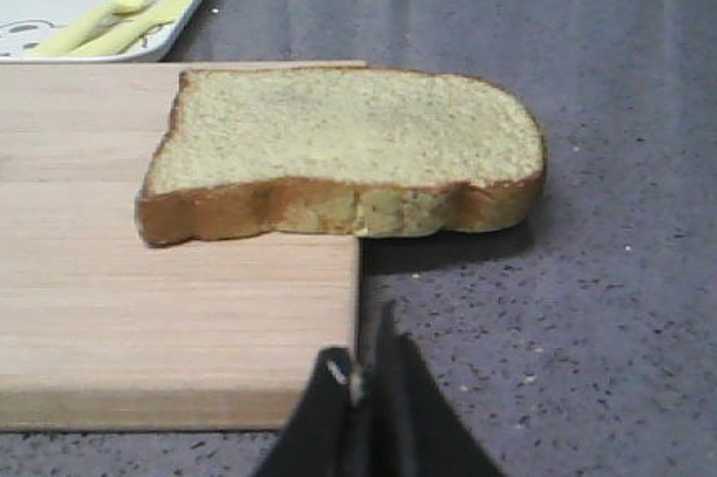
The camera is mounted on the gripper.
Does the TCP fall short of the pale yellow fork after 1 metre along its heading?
No.

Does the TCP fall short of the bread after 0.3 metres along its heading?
No.

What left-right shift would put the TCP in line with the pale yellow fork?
0.165 metres to the left.

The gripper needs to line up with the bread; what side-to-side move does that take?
0.006 metres to the left.

